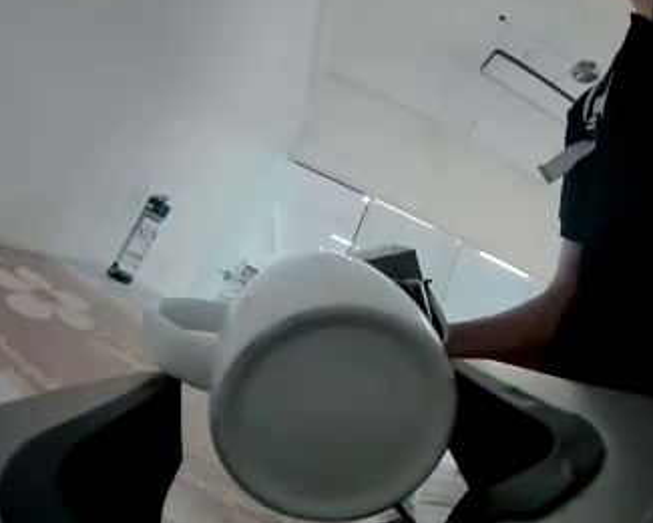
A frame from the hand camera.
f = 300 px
- I'm trying to figure out if point (386, 228) or point (479, 55) is closer to the camera. Which?
A) point (479, 55)
B) point (386, 228)
- A)
- depth of point (141, 71)
- 2 ft
- Estimate how far point (479, 55) lies from point (386, 228) in the physical scene.
A) 4 ft
B) 2 ft
C) 6 ft
D) 11 ft
- C)
- Please determine whether point (439, 81) is closer to the camera than point (434, 137).
A) Yes
B) No
- A)
- Please compute the straight-line distance between point (453, 212) and point (398, 238).
A) 5 ft
B) 2 ft
C) 1 ft
- B)
- What's the depth of point (453, 212) in this frame?
A) 23 ft
B) 11 ft
C) 5 ft
D) 2 ft
- B)
- In this picture, how far from the camera is point (398, 238)?
A) 19 ft
B) 11 ft
C) 34 ft
- B)
- What distance separates point (141, 71) from point (439, 81)?
A) 9 ft
B) 20 ft
C) 4 ft
D) 42 ft
- A)
